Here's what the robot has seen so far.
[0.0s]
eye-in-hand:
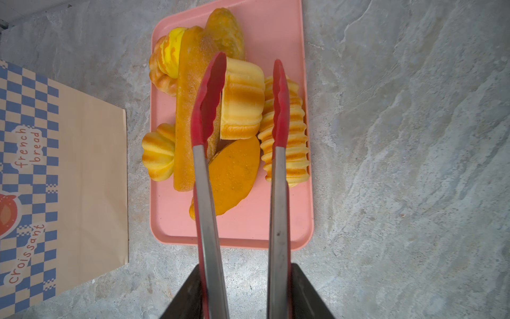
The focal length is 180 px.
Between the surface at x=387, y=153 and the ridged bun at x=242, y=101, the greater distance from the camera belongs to the surface at x=387, y=153.
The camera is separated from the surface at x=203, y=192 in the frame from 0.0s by four inches.
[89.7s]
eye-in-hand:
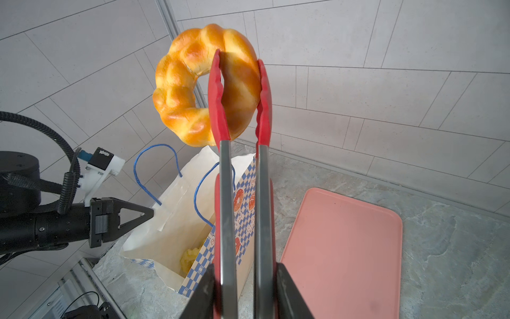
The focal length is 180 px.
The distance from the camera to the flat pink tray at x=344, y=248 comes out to nineteen inches.
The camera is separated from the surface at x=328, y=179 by twenty-five inches.
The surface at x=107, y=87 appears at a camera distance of twenty-three inches.
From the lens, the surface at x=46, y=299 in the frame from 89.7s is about twenty-three inches away.
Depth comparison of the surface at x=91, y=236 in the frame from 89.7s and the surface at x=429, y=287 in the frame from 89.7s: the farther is the surface at x=429, y=287 in the frame from 89.7s.
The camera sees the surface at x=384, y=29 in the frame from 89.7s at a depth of fifteen inches.
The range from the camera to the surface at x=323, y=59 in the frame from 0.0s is ten inches.
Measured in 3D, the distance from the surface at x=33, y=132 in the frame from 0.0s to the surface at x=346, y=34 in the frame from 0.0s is seventeen inches.
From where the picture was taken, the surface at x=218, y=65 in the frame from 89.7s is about five inches away.
